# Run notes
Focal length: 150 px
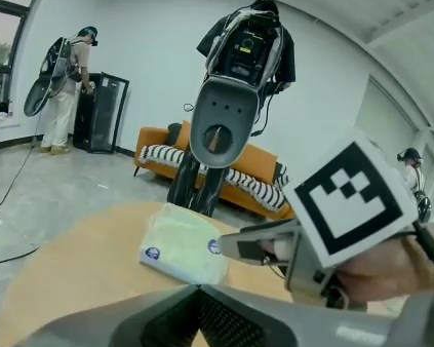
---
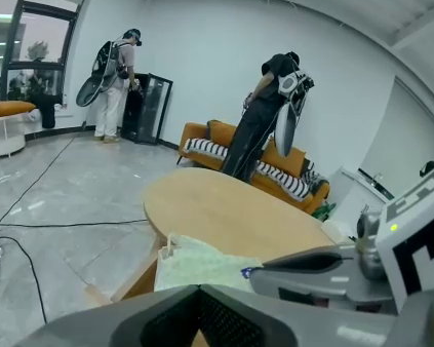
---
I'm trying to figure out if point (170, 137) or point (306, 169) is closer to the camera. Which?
Point (306, 169)

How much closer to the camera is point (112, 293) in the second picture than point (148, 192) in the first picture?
3 ft

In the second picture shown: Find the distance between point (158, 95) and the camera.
7 ft

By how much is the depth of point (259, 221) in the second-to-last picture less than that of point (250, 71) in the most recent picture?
1 ft

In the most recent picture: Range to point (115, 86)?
5 ft

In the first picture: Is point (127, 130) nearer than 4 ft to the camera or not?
Nope

